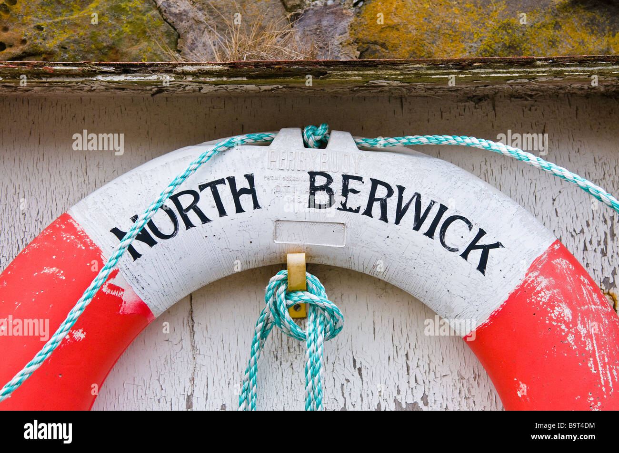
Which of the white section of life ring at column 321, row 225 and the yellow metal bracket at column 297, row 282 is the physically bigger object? the white section of life ring
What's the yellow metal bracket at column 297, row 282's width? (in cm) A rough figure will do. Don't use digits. two centimetres
